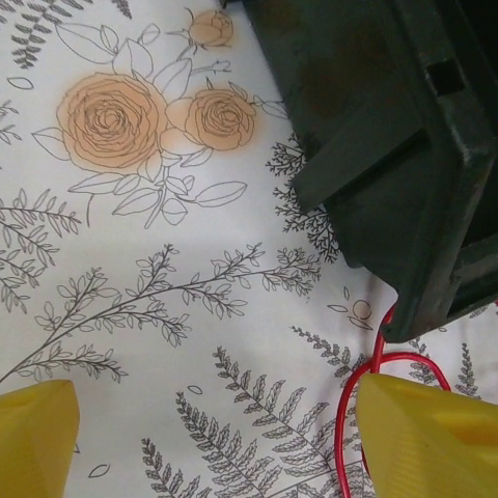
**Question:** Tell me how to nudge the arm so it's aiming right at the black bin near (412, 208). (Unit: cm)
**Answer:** 5.0 right, 3.7 up

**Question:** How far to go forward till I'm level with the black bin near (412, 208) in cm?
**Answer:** 2.7

